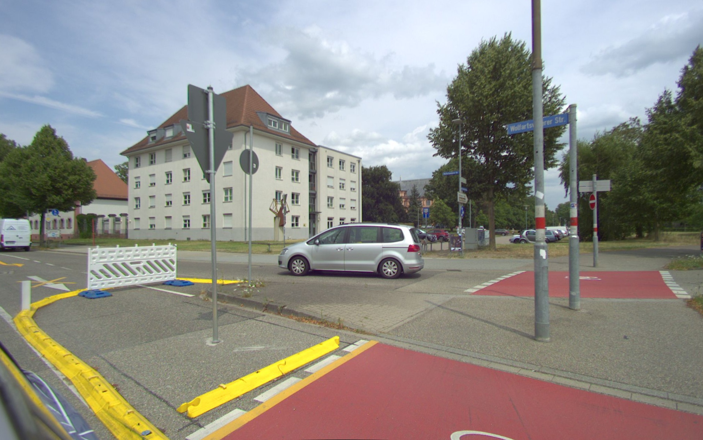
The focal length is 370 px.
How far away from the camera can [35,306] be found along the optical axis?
7196mm

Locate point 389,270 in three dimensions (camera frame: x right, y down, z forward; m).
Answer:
(1.27, 1.46, 10.78)

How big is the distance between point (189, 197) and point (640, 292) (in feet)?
139

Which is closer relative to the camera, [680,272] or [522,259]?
[680,272]

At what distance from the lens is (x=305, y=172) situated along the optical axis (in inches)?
1806

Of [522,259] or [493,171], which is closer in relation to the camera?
[522,259]

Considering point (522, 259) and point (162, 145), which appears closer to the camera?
point (522, 259)

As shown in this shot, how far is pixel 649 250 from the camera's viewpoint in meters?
21.6

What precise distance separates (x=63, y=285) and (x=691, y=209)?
126 feet

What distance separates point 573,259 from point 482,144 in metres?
7.23

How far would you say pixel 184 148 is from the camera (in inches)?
1712

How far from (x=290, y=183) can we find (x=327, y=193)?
7261mm

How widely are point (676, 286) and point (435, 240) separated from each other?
5.77 metres

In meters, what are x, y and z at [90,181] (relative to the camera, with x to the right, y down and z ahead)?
(-25.09, -3.55, 35.81)

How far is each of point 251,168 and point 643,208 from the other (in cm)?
3349

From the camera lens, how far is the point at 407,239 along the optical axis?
35.5ft

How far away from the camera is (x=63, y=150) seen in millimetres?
35217

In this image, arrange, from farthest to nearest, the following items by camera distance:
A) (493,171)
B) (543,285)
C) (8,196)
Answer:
(8,196) > (493,171) > (543,285)

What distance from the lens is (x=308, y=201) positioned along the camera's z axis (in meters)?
46.2

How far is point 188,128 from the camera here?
452 centimetres

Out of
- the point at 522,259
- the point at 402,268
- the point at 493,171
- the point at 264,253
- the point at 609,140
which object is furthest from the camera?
the point at 609,140

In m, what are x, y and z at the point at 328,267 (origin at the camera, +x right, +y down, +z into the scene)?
(-0.52, 1.44, 11.18)

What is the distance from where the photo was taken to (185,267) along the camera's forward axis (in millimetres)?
16088
